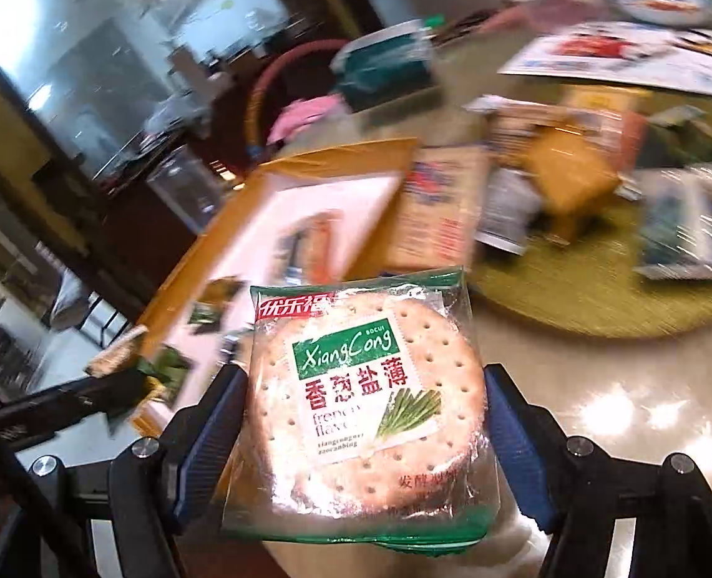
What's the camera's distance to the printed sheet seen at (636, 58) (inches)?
11.5 in
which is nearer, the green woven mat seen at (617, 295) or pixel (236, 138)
the green woven mat seen at (617, 295)
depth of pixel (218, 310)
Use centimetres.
34.3 cm
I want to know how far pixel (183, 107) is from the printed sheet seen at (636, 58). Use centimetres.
135.0 cm
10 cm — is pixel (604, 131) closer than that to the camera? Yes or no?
no
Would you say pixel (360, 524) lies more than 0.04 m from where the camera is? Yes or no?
yes
